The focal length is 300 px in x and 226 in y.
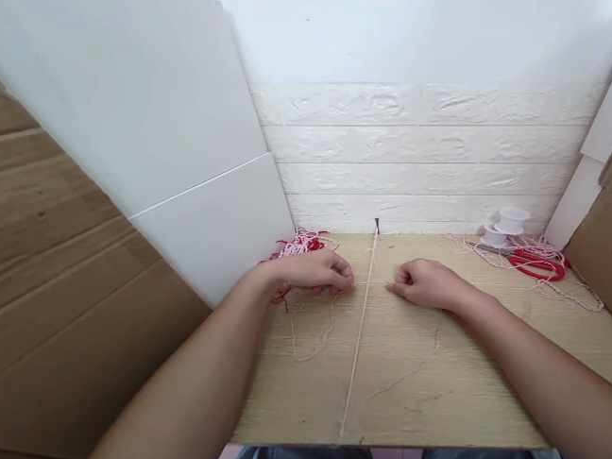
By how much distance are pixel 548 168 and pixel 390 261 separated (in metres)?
0.334

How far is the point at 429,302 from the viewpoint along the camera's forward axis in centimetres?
34.8

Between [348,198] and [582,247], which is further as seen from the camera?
[348,198]

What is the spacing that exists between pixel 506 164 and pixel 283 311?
45.0cm

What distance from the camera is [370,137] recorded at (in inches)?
17.08

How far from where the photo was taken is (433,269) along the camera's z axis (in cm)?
36.6

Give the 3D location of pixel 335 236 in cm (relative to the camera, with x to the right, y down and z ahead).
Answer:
(6.1, 2.0, 60.5)

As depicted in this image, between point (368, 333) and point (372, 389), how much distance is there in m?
0.080

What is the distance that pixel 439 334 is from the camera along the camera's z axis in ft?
1.156

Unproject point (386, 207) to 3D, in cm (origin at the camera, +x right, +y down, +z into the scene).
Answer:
(14.6, -5.3, 53.0)

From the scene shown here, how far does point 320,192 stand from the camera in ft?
1.778

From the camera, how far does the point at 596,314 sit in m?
0.317

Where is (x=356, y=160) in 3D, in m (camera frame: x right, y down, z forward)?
(0.082, -0.149, 0.473)

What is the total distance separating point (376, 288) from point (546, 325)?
24.0cm

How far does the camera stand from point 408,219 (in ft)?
1.763

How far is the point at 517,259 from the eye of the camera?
43.0 cm

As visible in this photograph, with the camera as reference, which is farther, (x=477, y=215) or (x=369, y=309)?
(x=477, y=215)

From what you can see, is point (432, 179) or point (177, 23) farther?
point (432, 179)

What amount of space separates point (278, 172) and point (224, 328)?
31.0 cm

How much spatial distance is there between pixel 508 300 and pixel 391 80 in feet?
1.428

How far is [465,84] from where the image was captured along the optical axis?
0.342 m
